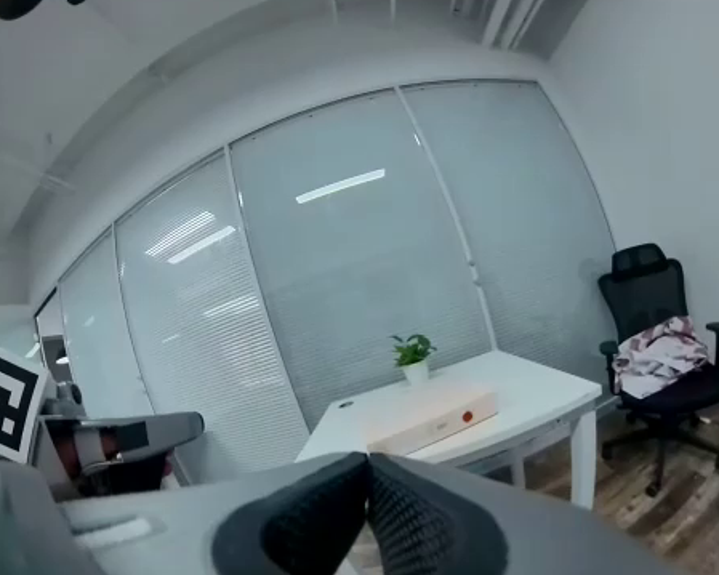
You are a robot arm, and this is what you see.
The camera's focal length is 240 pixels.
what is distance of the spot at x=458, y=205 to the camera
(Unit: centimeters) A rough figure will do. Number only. 122
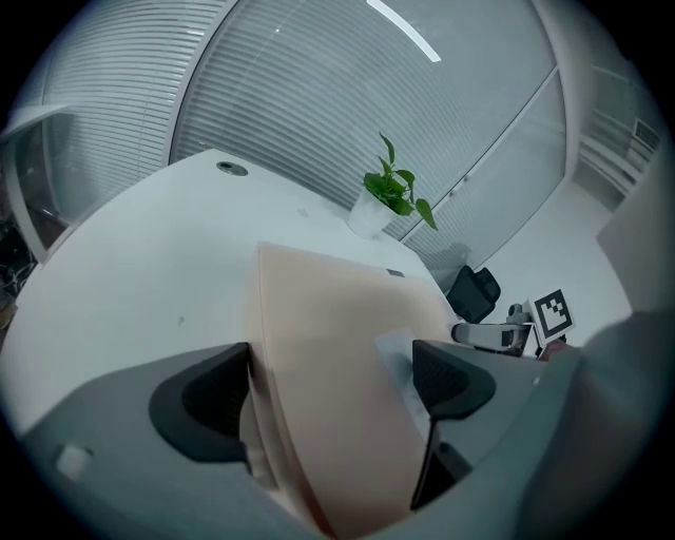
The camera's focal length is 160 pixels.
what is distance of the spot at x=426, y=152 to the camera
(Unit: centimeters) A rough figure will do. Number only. 50
